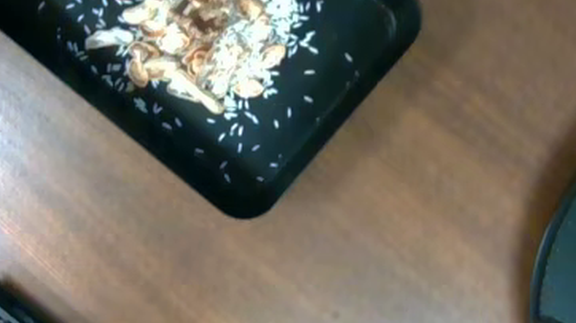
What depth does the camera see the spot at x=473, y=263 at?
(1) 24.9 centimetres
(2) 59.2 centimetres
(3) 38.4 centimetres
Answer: 3
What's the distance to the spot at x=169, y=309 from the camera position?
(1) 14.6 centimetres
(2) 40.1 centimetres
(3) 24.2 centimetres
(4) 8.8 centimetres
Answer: 2
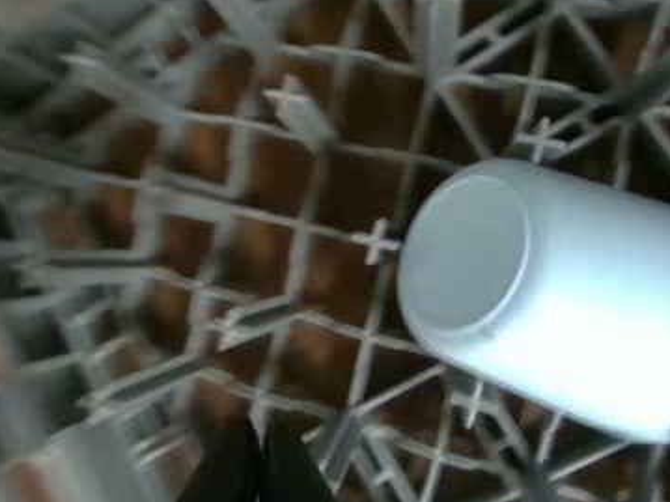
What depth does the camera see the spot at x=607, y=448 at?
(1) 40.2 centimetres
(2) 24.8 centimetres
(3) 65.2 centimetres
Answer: 2
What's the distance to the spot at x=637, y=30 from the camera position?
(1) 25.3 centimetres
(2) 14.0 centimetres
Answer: 1
